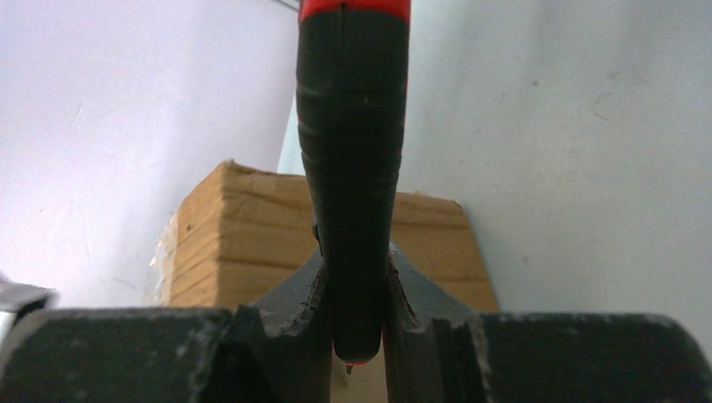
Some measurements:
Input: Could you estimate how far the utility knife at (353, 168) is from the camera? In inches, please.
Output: Approximately 2.8 inches.
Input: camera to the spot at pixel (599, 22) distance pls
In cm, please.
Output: Depth: 24.8 centimetres.
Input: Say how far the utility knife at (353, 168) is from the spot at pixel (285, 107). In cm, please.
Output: It comes to 74.1 centimetres.
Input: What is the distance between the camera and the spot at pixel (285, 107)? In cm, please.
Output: Its depth is about 76.8 centimetres.
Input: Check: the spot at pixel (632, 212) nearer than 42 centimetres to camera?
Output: Yes.
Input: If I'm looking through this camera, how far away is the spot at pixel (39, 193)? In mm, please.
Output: 577 millimetres or so.
